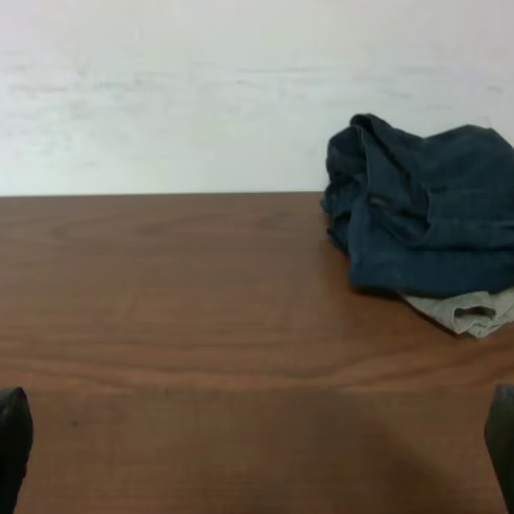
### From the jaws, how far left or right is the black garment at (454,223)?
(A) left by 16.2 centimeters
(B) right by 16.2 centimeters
B

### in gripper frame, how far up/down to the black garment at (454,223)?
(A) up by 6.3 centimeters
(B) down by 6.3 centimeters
B

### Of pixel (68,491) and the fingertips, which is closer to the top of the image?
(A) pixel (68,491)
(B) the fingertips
B

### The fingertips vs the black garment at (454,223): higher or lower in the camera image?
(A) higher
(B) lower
B

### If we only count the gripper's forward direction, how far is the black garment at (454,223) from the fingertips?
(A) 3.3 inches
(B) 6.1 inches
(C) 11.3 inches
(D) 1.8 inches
C

